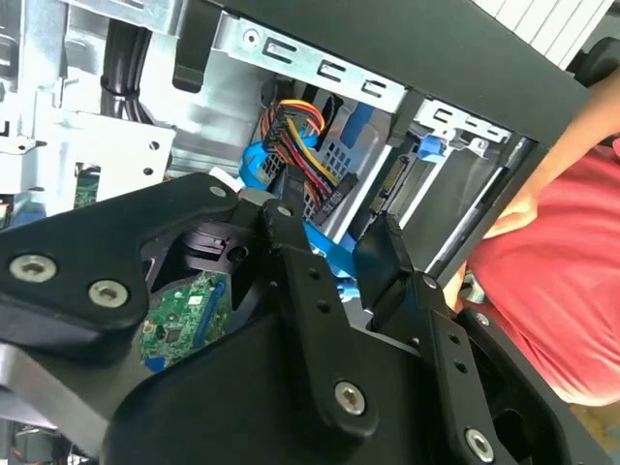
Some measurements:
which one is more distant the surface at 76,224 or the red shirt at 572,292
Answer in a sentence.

It would be the red shirt at 572,292.

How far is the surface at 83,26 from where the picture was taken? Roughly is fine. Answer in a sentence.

Its depth is about 7 inches.

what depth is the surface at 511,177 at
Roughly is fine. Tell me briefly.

About 9 inches.

